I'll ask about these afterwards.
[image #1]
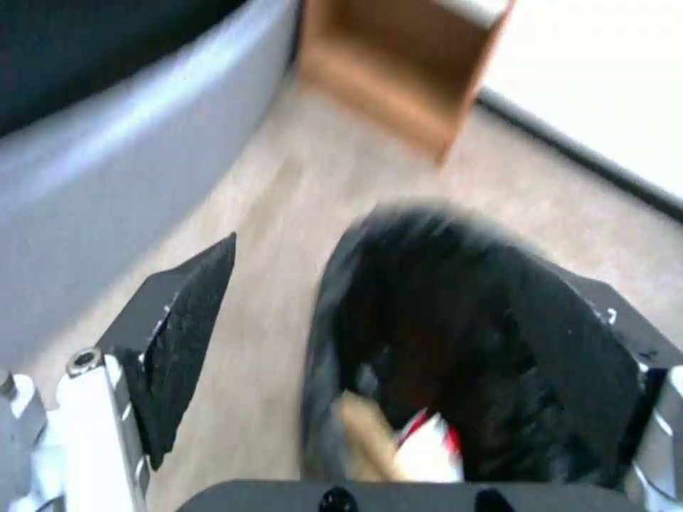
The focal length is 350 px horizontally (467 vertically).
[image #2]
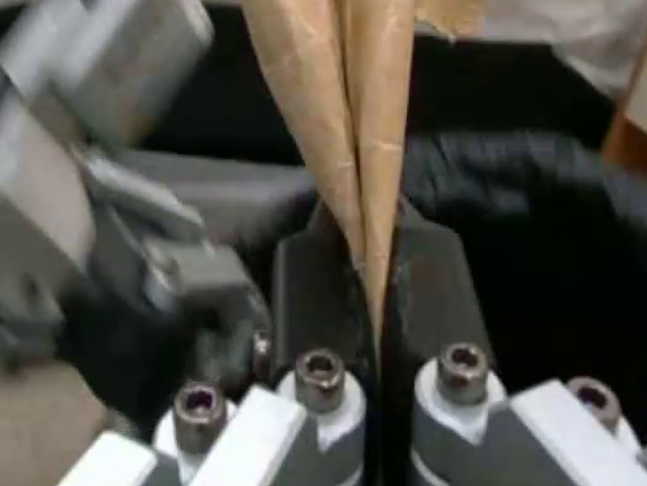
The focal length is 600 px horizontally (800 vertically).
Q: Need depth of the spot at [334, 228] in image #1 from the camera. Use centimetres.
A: I'd say 65.9 centimetres.
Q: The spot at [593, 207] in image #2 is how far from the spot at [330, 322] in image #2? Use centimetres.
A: Roughly 14.0 centimetres in a straight line.
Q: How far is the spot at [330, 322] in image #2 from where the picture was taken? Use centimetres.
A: 10.5 centimetres or so.
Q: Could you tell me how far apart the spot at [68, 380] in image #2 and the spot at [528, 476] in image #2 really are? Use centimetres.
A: Close to 63.6 centimetres.
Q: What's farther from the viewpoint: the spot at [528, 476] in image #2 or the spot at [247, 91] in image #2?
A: The spot at [247, 91] in image #2 is deeper.
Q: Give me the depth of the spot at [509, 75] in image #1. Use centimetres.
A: About 97.7 centimetres from the camera.
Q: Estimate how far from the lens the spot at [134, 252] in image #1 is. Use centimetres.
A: It's about 51.8 centimetres away.
